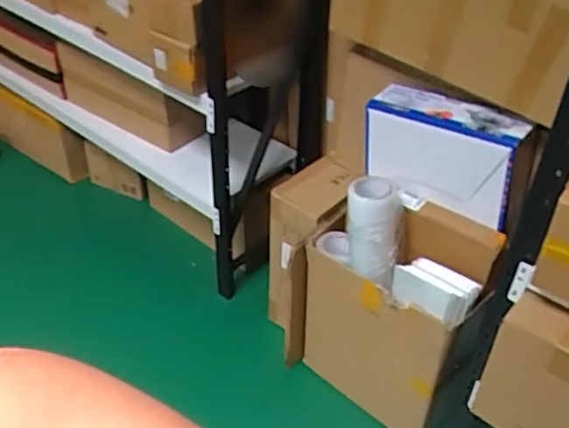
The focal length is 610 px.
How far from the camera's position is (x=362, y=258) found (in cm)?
139.9

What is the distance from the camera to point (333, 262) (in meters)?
1.485

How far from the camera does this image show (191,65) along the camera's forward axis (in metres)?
1.562

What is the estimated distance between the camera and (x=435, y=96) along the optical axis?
1.353 meters

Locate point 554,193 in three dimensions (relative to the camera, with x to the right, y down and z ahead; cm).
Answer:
(45.6, -3.5, 102.8)

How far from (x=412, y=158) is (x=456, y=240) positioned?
0.207m

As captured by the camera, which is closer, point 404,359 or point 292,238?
point 404,359

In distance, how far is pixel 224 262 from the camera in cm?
204.9

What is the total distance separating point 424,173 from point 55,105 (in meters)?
1.449

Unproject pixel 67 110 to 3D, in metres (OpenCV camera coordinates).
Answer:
(-0.765, -0.363, 2.148)

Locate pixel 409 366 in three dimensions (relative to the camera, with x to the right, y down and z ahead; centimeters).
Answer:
(29.7, 36.1, 144.7)

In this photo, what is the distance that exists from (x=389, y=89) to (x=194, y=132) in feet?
2.568

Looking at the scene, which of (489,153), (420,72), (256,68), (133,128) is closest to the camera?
(489,153)

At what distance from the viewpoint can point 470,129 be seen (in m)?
1.262

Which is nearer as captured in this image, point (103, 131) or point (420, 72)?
point (420, 72)

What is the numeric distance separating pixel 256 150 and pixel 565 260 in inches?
47.30

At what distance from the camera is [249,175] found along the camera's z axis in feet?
6.328

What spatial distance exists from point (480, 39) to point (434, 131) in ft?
0.653

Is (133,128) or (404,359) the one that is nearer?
(404,359)

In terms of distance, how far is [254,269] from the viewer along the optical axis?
2.052 meters

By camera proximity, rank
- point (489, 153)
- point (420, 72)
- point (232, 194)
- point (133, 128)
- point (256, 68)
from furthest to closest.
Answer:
point (133, 128)
point (232, 194)
point (256, 68)
point (420, 72)
point (489, 153)

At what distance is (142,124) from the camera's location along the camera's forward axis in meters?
2.082

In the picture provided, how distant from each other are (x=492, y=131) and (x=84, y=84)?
4.523 feet
